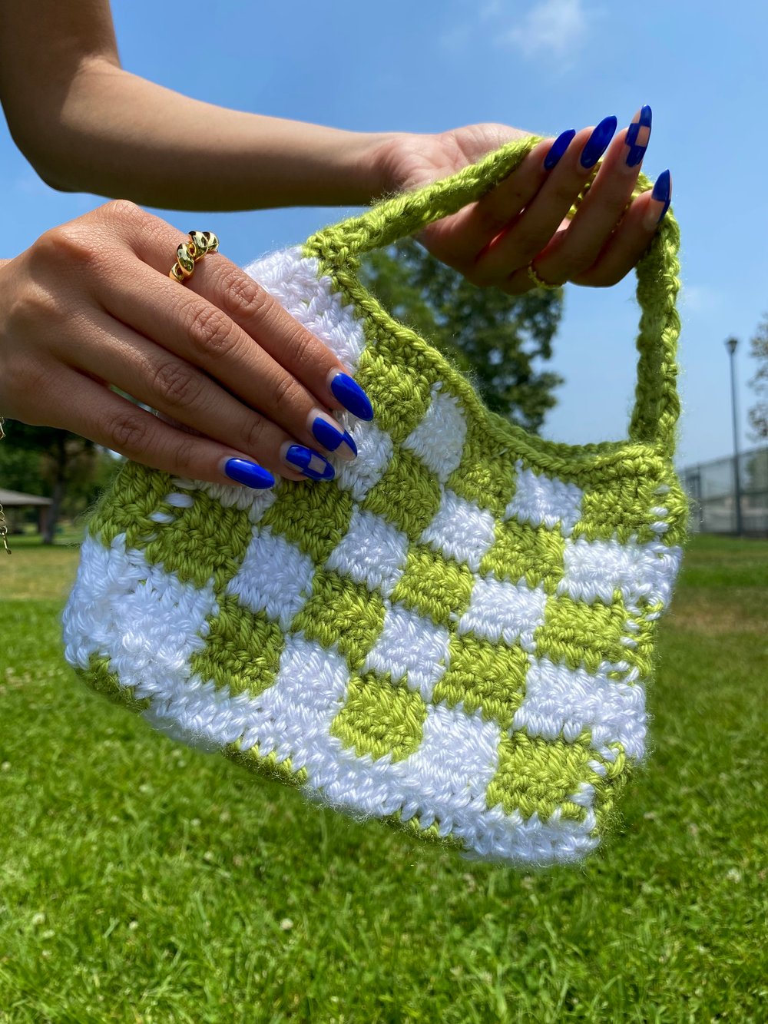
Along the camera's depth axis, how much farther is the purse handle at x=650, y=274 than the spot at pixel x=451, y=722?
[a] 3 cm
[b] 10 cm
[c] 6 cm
c
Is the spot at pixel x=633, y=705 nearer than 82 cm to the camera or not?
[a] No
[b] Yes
b
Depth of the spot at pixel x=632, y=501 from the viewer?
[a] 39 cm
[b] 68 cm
a
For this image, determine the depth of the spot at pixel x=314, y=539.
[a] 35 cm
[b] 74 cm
a
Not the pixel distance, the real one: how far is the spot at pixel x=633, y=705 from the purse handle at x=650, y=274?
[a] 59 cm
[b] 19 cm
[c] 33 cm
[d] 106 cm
b
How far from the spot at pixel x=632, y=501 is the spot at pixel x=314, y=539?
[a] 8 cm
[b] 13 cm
b
